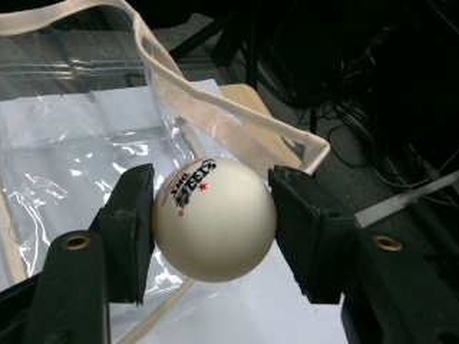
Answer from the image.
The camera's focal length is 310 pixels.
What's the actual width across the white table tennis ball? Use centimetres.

3.6 cm, roughly.

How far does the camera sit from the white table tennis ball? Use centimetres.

Estimated at 8.5 cm.

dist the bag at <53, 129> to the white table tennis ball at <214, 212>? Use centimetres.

approx 33.7 cm

